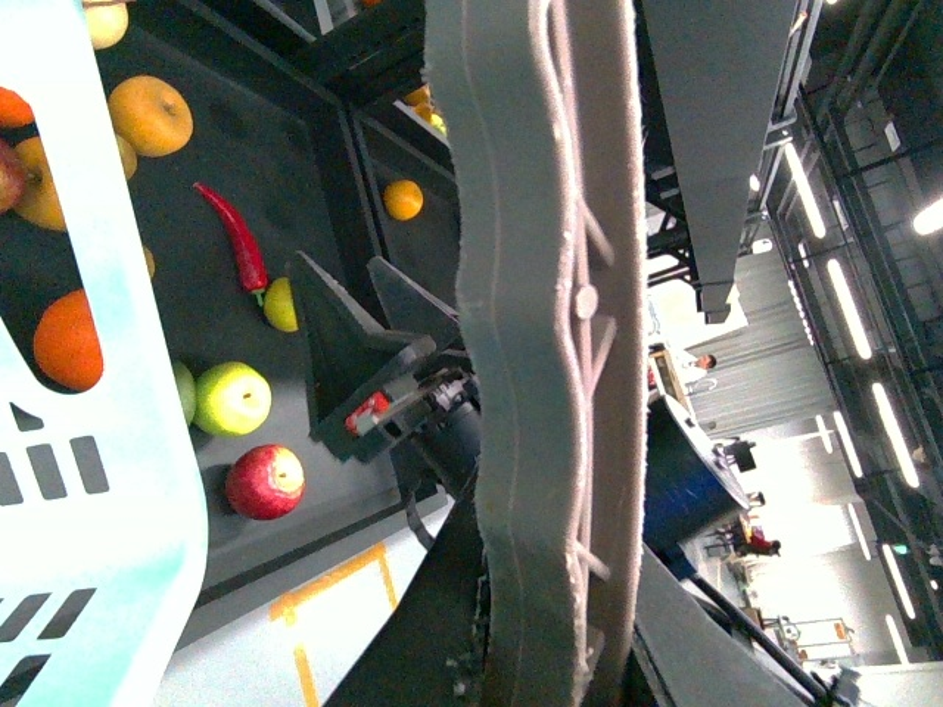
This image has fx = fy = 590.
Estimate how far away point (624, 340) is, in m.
0.067
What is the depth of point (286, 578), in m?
0.631
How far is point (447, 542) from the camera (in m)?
0.077
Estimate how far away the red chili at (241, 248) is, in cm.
71.9
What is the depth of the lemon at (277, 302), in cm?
76.2
